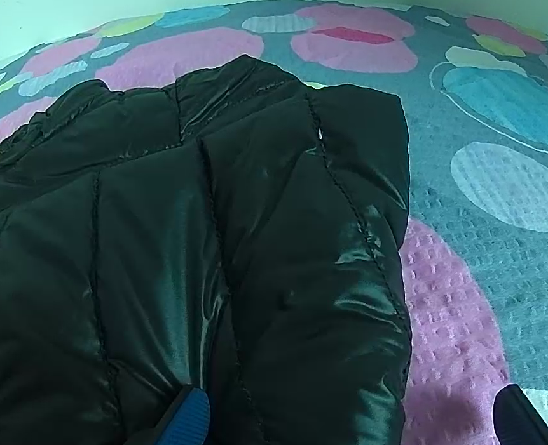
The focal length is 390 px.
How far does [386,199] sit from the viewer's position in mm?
128

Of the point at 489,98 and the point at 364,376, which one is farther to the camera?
the point at 489,98

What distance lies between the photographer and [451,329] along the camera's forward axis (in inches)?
4.92

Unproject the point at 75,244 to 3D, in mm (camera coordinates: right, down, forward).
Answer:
(-75, 5, 133)

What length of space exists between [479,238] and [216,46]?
0.297m

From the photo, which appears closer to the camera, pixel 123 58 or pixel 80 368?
pixel 80 368

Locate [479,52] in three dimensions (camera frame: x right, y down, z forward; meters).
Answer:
(0.210, -0.197, 0.355)

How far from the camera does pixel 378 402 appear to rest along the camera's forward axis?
86 millimetres

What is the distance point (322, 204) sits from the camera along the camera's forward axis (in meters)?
0.126

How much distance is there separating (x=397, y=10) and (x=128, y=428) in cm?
54.1

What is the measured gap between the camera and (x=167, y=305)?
0.378 ft

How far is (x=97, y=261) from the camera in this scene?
4.99 inches

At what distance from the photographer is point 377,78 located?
281 mm

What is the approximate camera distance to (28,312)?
0.113 metres

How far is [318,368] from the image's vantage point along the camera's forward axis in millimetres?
93

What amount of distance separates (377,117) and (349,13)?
35.9cm

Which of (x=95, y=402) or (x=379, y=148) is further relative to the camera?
(x=379, y=148)

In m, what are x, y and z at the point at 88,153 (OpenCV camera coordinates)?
(-0.097, -0.039, 0.185)

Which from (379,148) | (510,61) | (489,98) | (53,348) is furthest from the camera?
(510,61)

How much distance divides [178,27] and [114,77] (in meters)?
0.142

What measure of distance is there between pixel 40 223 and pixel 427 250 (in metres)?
0.163

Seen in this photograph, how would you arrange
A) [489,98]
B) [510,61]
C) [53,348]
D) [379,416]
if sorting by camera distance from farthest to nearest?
[510,61] > [489,98] > [53,348] > [379,416]

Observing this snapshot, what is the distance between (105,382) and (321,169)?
98 mm
